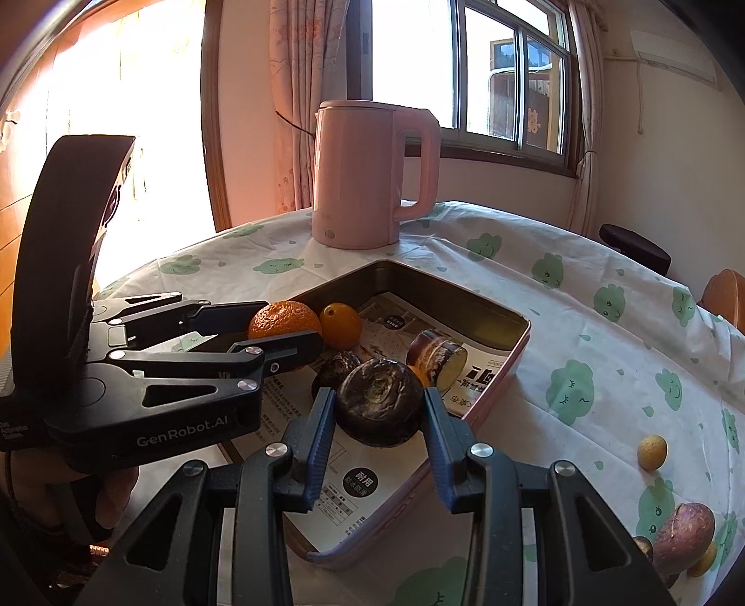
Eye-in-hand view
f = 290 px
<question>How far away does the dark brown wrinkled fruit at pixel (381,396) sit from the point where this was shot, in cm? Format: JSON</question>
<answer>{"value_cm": 10.7}</answer>
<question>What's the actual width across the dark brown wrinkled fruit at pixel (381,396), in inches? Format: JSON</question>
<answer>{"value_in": 1.4}</answer>
